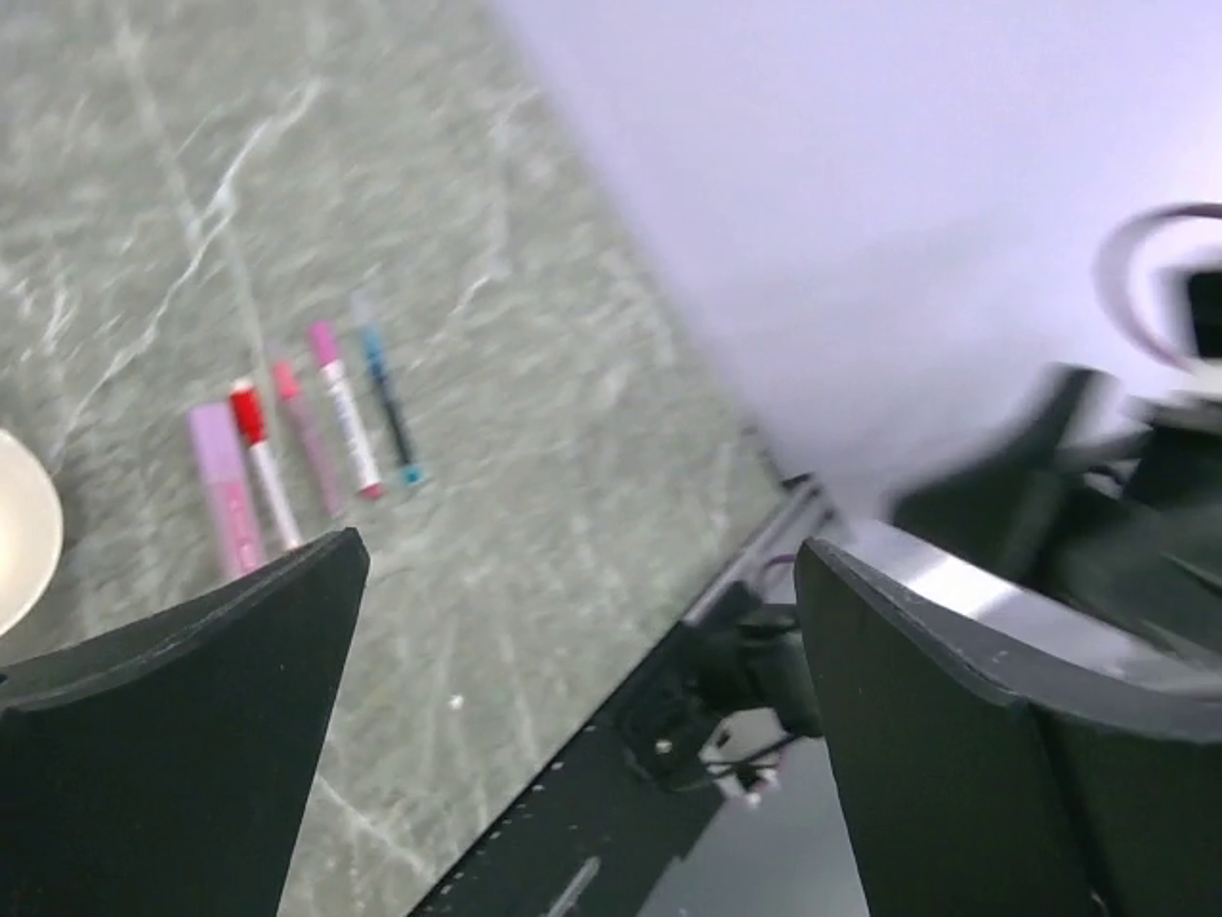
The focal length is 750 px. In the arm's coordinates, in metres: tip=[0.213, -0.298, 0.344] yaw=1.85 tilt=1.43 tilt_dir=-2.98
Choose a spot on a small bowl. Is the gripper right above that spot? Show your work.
Small bowl: pixel (31, 514)
Going straight down, the gripper lands at: (182, 737)
Offset right in the picture ≈ -0.093 m
Offset up in the picture ≈ 0.078 m
Picture right, in the arm's axes = (cos(yaw), sin(yaw)) = (cos(1.85), sin(1.85)) = (-0.276, 0.961)
Picture up, in the arm's axes = (-sin(yaw), cos(yaw)) = (-0.961, -0.276)
Move = offset right × picture right + offset up × picture up = -0.093 × (-0.276, 0.961) + 0.078 × (-0.961, -0.276) = (-0.049, -0.111) m
Target = tip + move = (0.213, -0.298) + (-0.049, -0.111) = (0.164, -0.409) m
Length of the move = √((-0.049)² + (-0.111)²) = 0.121 m
Lined up (within 0.02 m)? 0.121 ≥ 0.02, so no
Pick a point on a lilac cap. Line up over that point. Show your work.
Lilac cap: pixel (214, 434)
Going straight down, the gripper lands at: (182, 737)
Offset right in the picture ≈ -0.026 m, ignoring height (the point only appears right of the landing spot because of the viewpoint)
Offset up in the picture ≈ 0.166 m
Picture right, in the arm's axes = (cos(yaw), sin(yaw)) = (cos(1.85), sin(1.85)) = (-0.276, 0.961)
Picture up, in the arm's axes = (-sin(yaw), cos(yaw)) = (-0.961, -0.276)
Move = offset right × picture right + offset up × picture up = -0.026 × (-0.276, 0.961) + 0.166 × (-0.961, -0.276) = (-0.152, -0.071) m
Target = tip + move = (0.213, -0.298) + (-0.152, -0.071) = (0.061, -0.369) m
Length of the move = √((-0.152)² + (-0.071)²) = 0.168 m
Lined up already (within 0.02 m)? 0.168 ≥ 0.02, so no
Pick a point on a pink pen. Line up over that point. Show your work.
Pink pen: pixel (281, 371)
Going straight down, the gripper lands at: (182, 737)
Offset right in the picture ≈ -0.001 m
Offset up in the picture ≈ 0.220 m
Picture right, in the arm's axes = (cos(yaw), sin(yaw)) = (cos(1.85), sin(1.85)) = (-0.276, 0.961)
Picture up, in the arm's axes = (-sin(yaw), cos(yaw)) = (-0.961, -0.276)
Move = offset right × picture right + offset up × picture up = -0.001 × (-0.276, 0.961) + 0.220 × (-0.961, -0.276) = (-0.211, -0.062) m
Target = tip + move = (0.213, -0.298) + (-0.211, -0.062) = (0.002, -0.360) m
Length of the move = √((-0.211)² + (-0.062)²) = 0.220 m
Lined up already (within 0.02 m)? 0.220 ≥ 0.02, so no
